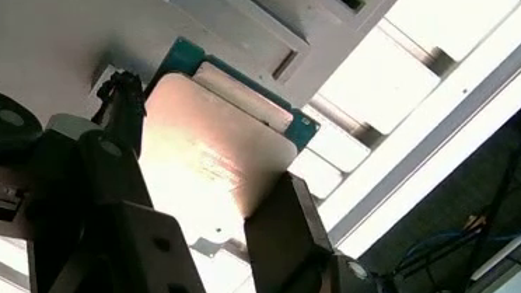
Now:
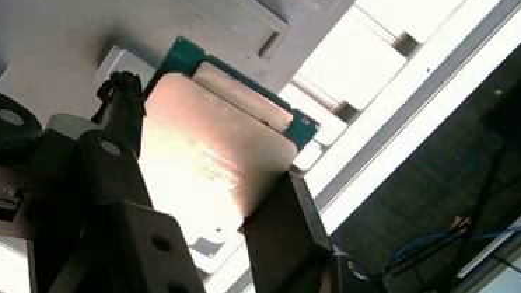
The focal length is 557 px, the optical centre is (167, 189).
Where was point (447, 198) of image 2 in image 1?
[461, 196]
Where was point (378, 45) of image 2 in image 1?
[408, 62]
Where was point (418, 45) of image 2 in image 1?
[453, 63]
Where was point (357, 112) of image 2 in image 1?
[382, 136]
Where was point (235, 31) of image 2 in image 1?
[246, 49]
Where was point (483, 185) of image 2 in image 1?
[500, 184]
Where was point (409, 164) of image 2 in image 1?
hidden
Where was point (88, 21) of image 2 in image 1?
[80, 37]
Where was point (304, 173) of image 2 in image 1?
[321, 201]
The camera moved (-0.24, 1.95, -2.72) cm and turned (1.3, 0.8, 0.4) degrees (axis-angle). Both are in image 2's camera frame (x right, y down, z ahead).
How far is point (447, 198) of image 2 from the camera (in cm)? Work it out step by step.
In image 1: (461, 196)
Lens distortion: small
Corrected for the turn = (461, 196) rotated by (-1.3, -0.8, -0.4) degrees = (451, 207)
Parallax in y = 207 − 198 = 9 px, too small to triangulate
Depth by eye ≈ 120.5 cm
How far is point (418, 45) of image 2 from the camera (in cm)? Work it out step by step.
In image 1: (453, 63)
Lens distortion: small
Corrected for the turn = (453, 63) rotated by (-1.3, -0.8, -0.4) degrees = (441, 75)
Parallax in y = 75 − 45 = 30 px
Pixels from centre = 75 − 189 = -114 px
Depth = (focal length × move down − pixels from centre × move ahead) / parallax = (557 × 1.95 − (-114) × (-2.72)) / 30 = (1086.15 − 310.08) / 30 = 776.07 / 30 = 25.9 cm
